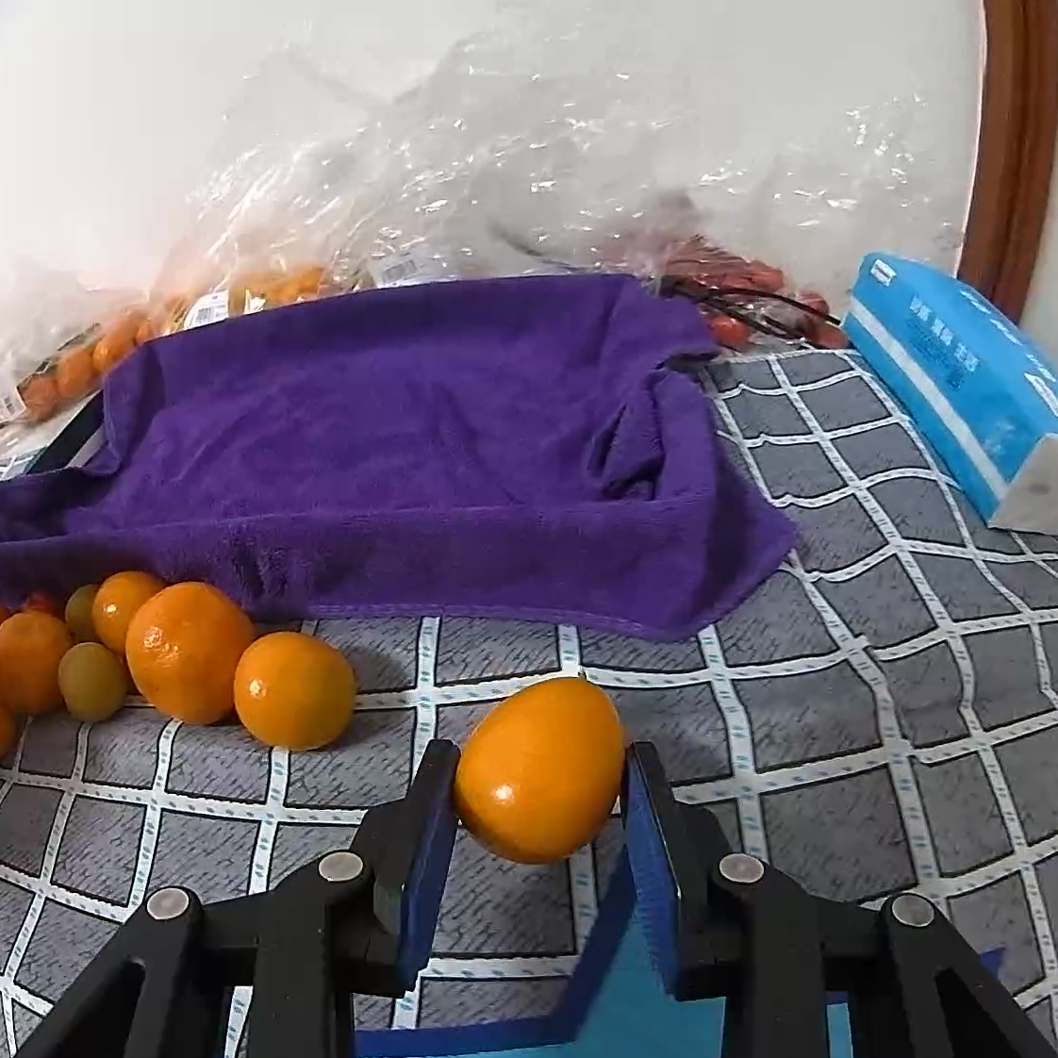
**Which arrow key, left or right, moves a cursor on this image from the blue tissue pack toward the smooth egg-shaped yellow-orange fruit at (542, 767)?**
Left.

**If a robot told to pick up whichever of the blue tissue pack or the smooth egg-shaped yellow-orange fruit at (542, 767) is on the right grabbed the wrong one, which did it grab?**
The smooth egg-shaped yellow-orange fruit.

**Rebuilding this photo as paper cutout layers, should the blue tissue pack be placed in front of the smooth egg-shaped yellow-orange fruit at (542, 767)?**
No.

